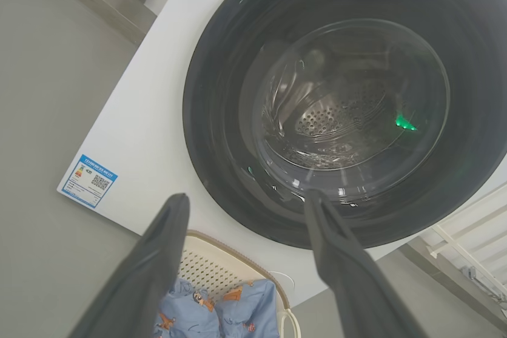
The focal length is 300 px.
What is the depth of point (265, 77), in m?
0.432
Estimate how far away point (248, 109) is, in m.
0.452
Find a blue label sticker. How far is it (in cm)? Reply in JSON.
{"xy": [89, 181], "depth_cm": 53.5}
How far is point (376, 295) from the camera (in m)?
0.066
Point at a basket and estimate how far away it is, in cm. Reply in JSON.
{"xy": [216, 269], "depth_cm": 61.4}
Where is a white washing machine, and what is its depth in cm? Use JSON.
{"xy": [348, 57], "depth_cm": 43.1}
